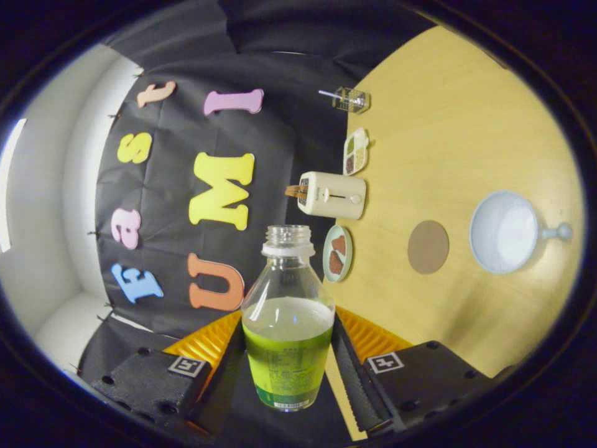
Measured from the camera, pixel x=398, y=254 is 14.4 in away.
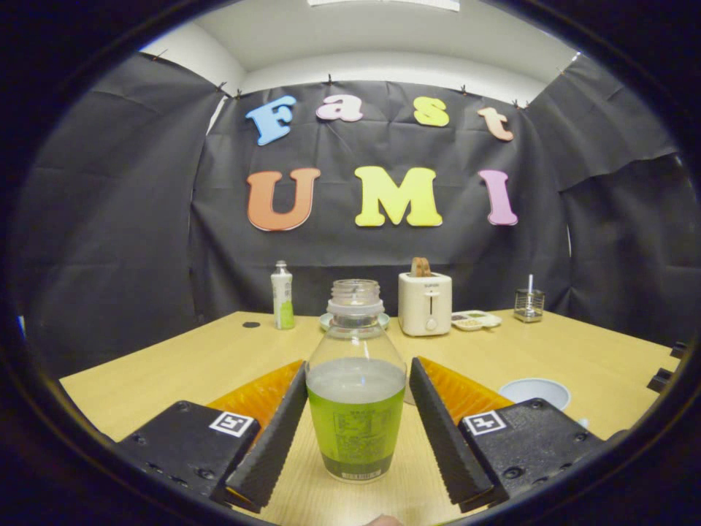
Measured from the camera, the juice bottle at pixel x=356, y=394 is 4.0 in away.
